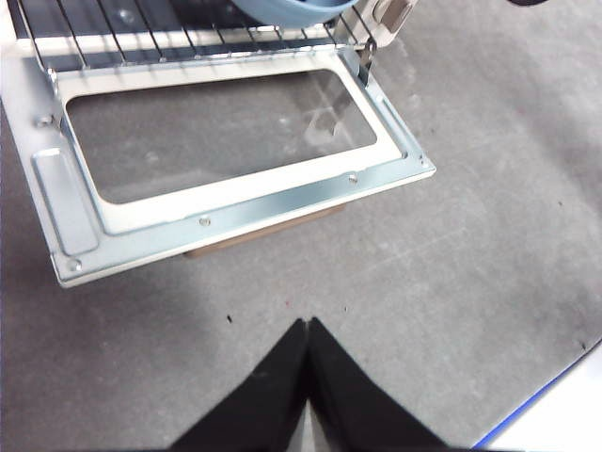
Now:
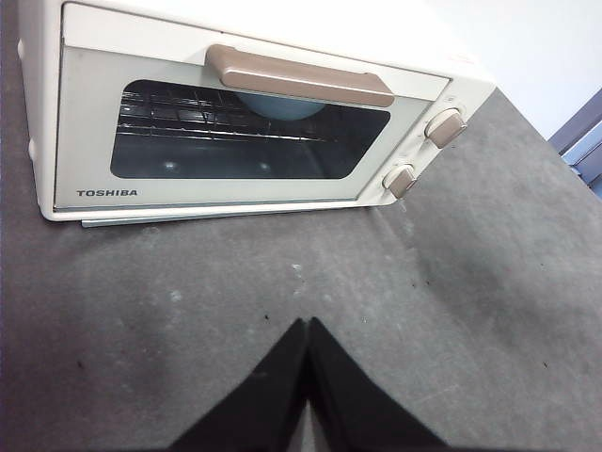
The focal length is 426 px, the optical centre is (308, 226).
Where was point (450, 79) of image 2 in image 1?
out of view
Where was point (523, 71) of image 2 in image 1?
out of view
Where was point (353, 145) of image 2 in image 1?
out of view
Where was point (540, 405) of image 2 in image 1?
[553, 242]
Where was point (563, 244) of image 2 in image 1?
[584, 81]
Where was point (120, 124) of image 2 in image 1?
out of view
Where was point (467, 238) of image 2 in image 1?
[476, 81]
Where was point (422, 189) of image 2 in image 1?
[424, 31]
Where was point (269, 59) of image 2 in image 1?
out of view
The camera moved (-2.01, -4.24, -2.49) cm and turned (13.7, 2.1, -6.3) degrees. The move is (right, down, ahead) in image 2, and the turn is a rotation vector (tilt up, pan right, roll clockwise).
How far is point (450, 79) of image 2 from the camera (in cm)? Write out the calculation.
Match in image 1: out of view, so can't triangulate
Estimated depth ≈ 36.7 cm
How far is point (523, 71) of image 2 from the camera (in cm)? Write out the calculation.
Match in image 1: out of view, so can't triangulate
Estimated depth ≈ 127.4 cm
